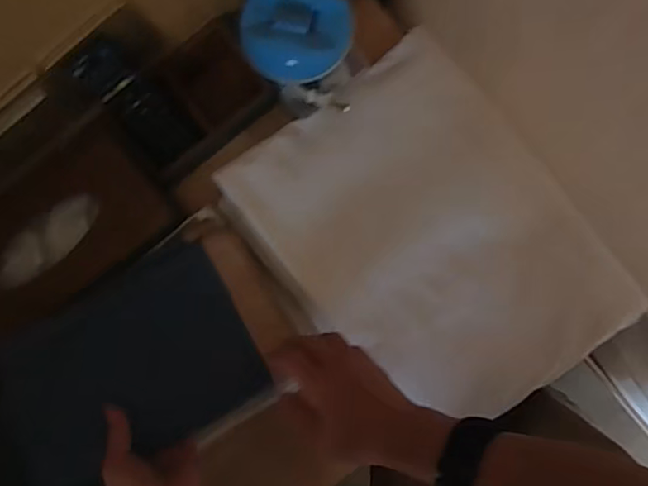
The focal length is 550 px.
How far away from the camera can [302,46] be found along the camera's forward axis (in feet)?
1.729

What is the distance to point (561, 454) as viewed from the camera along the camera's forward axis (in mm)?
312

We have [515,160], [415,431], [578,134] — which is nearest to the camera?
[415,431]

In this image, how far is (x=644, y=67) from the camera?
623mm

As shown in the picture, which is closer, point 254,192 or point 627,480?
point 627,480

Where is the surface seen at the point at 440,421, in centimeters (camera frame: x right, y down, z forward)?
(8.5, 13.1, 40.1)

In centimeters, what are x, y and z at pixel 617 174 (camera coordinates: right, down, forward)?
(33.7, -7.8, 63.1)

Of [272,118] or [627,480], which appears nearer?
[627,480]

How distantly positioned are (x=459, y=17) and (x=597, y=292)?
348 mm

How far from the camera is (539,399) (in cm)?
80.6

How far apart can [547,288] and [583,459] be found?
0.258 metres

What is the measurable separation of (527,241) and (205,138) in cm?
34.8

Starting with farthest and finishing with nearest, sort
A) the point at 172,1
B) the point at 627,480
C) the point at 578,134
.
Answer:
the point at 578,134, the point at 172,1, the point at 627,480

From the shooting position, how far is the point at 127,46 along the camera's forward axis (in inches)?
18.91

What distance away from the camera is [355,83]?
1.804 ft

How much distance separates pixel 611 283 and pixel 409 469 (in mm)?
301

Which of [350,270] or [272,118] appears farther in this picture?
[272,118]

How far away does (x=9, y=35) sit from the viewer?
1.315 ft

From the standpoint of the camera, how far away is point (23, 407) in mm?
563

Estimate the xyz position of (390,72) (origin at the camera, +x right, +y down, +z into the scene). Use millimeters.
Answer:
(66, -169, 543)

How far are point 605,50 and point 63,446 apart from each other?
75.2 cm

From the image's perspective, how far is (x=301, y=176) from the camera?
21.04 inches

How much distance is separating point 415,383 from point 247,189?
0.818 feet
